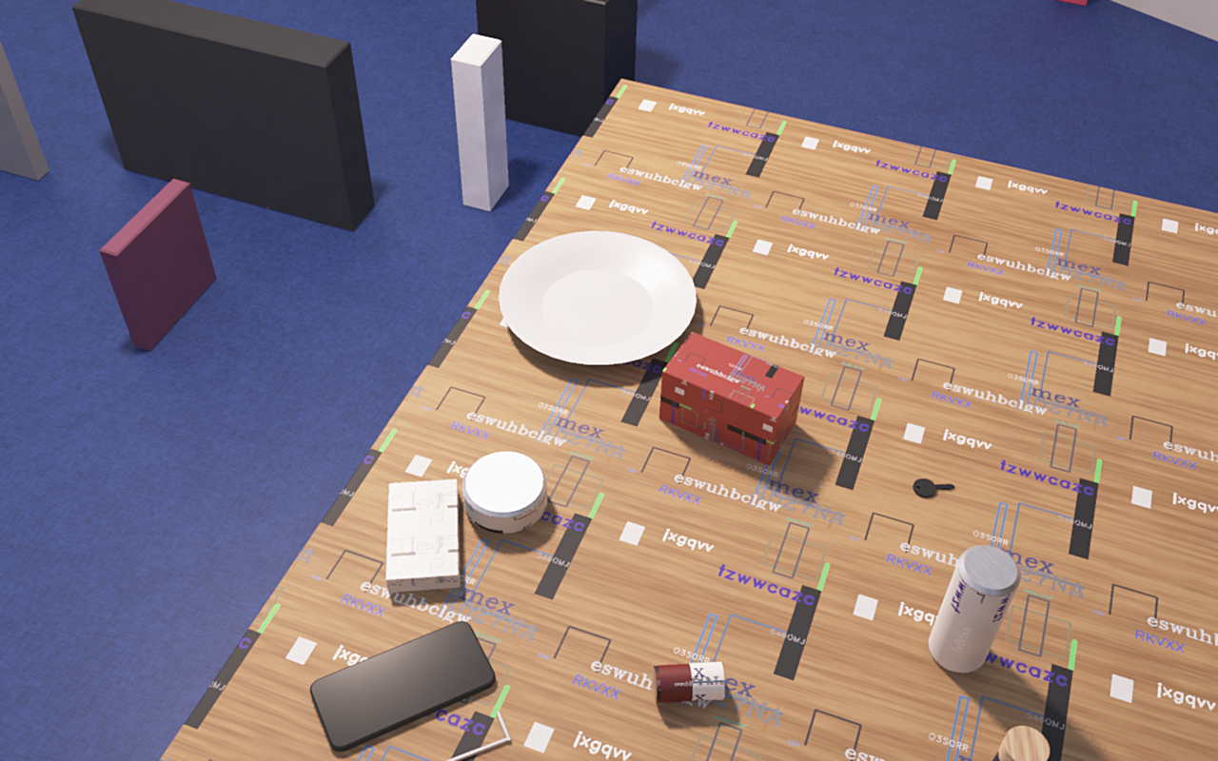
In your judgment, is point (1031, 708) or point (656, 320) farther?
point (656, 320)

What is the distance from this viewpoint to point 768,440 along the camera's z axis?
1288 mm

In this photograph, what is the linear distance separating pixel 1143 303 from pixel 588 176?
714mm

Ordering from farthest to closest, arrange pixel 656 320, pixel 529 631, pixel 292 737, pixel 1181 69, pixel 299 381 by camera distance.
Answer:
pixel 1181 69
pixel 299 381
pixel 656 320
pixel 529 631
pixel 292 737

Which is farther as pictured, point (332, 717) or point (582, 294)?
point (582, 294)

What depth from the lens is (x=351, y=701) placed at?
110.6 centimetres

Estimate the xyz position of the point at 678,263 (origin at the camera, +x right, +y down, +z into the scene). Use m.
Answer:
(0.085, -0.141, 1.499)

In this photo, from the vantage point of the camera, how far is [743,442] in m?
1.310

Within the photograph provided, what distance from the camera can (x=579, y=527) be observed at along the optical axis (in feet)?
4.112

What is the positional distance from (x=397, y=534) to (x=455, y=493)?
74mm

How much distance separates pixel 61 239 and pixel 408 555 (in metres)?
2.134

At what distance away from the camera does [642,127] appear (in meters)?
1.733

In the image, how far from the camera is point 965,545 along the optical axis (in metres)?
1.246

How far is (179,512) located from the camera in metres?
2.399

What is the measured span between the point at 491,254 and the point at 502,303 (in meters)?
1.518

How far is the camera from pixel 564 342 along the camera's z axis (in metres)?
1.426

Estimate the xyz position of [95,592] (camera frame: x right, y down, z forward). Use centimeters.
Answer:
(-94.0, 38.7, 227.0)
